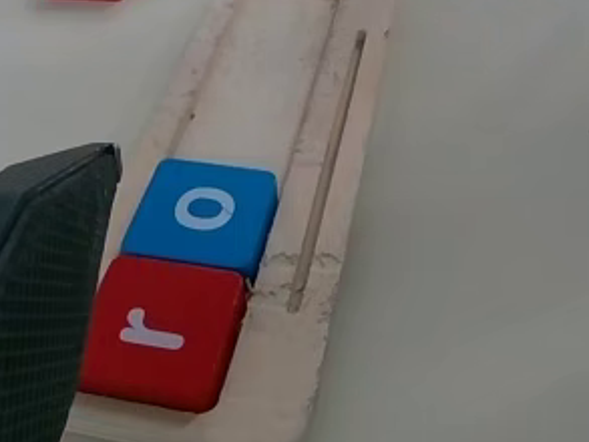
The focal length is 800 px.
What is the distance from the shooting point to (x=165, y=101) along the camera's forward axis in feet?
0.693

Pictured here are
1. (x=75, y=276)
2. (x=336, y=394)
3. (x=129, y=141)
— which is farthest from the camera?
(x=129, y=141)

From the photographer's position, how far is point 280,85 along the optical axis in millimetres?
215

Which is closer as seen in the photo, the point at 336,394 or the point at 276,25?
the point at 336,394

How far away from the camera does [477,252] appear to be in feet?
0.574

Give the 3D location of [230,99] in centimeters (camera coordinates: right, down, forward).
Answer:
(-1.7, -3.3, 21.2)

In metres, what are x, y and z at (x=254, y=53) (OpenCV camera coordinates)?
(-0.011, -0.049, 0.227)

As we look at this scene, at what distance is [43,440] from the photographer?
8.0cm

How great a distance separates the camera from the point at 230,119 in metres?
0.206

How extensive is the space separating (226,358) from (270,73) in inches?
3.78

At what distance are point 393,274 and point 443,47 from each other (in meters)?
0.087

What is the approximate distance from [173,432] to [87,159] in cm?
6.5

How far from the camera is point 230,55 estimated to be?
0.227 m

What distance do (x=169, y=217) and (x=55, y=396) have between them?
0.091 m

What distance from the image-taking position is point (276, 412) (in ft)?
0.476

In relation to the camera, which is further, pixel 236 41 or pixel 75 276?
pixel 236 41

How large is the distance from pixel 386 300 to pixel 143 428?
0.055 meters

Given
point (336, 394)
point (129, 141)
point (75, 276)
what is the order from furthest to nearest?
point (129, 141) → point (336, 394) → point (75, 276)

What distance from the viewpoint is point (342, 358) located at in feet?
0.522

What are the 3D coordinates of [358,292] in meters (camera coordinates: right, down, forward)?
(0.014, 0.015, 0.170)

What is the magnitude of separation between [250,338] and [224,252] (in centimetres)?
1.9

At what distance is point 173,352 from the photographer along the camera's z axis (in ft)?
0.486

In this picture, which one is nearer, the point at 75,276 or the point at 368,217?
the point at 75,276
